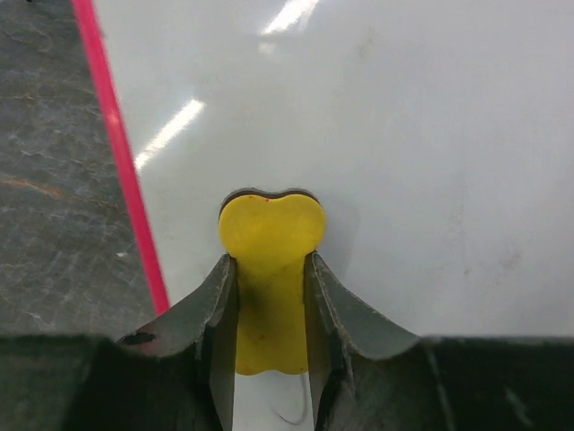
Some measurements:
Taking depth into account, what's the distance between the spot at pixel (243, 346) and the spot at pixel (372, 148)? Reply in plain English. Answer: The segment joining the spot at pixel (243, 346) and the spot at pixel (372, 148) has a length of 8.7 cm.
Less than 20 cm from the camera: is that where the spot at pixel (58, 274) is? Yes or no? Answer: no
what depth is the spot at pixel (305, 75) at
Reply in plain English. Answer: The z-distance from the camera to the spot at pixel (305, 75) is 13.7 cm.
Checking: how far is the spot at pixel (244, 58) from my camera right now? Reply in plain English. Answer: The camera sees the spot at pixel (244, 58) at a depth of 13.2 cm.
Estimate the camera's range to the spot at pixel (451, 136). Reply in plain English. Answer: Looking through the camera, the spot at pixel (451, 136) is about 15.2 cm away.
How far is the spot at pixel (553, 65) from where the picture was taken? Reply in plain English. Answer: The depth of the spot at pixel (553, 65) is 14.9 cm.
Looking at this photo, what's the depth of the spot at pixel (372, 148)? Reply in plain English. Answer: Along the camera's viewing axis, the spot at pixel (372, 148) is 14.8 cm out.
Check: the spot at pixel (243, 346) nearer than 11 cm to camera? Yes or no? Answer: no
